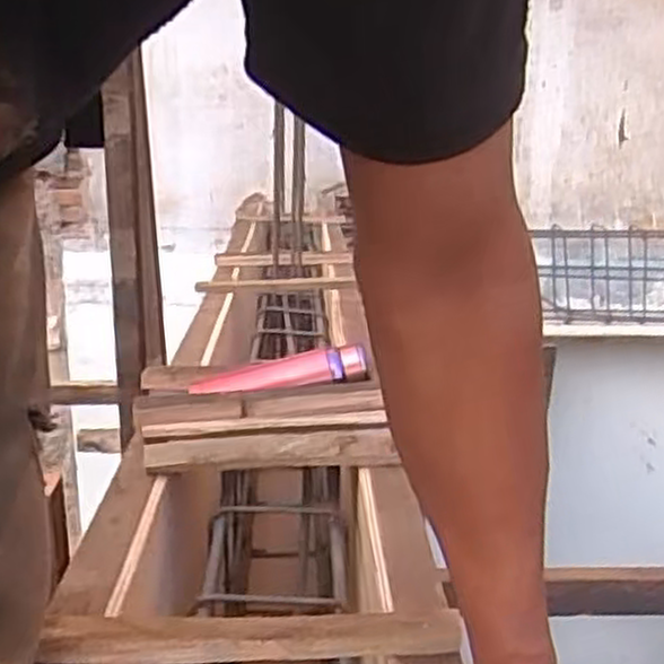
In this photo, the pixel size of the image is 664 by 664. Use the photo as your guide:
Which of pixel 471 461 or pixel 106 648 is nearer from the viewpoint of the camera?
pixel 471 461

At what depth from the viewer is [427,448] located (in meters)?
0.41

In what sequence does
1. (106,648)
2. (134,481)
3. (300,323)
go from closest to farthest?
1. (106,648)
2. (134,481)
3. (300,323)

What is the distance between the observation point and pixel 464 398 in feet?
1.29

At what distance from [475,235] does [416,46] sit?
0.263ft

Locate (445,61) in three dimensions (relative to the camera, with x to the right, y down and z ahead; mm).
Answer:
(43, -103, 324)

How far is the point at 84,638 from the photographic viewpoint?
61.9 centimetres

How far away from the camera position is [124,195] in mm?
1924

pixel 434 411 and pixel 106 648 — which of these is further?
pixel 106 648

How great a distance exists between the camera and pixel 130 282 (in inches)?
76.31

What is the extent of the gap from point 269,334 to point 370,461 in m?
0.81

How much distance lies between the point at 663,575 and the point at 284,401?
881 mm

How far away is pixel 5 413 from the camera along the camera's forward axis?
0.52 metres

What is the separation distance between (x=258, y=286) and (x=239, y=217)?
1.17 meters

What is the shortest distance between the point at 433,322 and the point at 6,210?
26.2 centimetres

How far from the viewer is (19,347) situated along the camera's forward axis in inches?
21.02

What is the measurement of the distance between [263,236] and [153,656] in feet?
7.82

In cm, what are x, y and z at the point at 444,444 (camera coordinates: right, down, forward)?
(5.4, 5.3, 40.1)

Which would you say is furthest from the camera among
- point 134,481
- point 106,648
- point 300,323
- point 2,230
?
point 300,323

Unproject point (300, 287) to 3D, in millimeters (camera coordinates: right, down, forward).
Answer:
(-65, -96, 1846)

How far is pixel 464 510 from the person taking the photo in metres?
0.41

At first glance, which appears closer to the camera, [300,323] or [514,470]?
[514,470]

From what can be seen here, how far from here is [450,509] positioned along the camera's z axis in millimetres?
410
